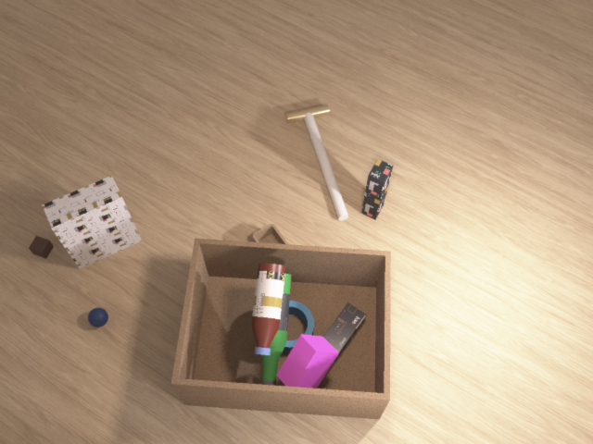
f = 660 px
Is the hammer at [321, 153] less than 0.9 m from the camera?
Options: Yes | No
No
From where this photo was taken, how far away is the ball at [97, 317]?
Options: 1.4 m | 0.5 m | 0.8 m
1.4 m
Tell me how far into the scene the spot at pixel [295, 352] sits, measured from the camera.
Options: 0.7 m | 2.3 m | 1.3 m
1.3 m
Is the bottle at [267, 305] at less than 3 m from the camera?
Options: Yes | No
Yes
